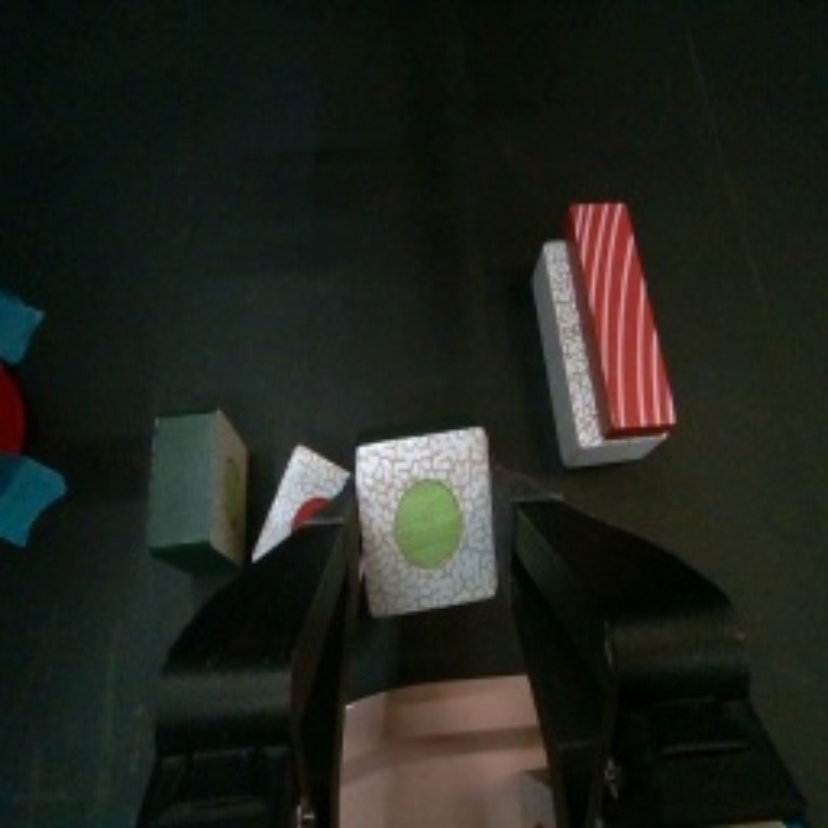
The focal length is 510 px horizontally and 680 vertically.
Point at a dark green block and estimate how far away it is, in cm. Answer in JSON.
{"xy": [195, 490], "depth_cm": 16.2}
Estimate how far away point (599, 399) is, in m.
0.184
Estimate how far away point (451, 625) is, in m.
0.189
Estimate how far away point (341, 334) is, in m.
0.217
